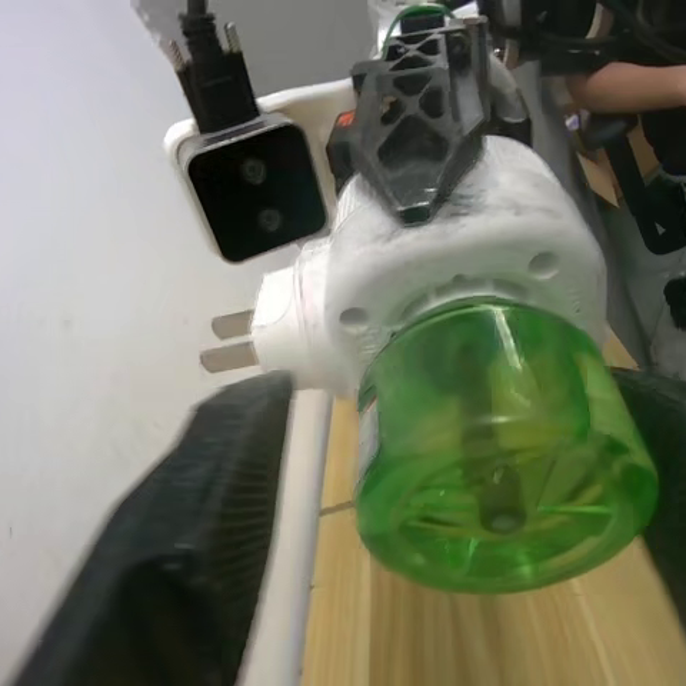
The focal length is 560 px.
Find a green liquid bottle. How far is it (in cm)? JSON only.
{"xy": [508, 472], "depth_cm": 7.0}
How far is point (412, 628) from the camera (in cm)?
35.4
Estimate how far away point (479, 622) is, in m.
0.333
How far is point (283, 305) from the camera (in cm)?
10.5
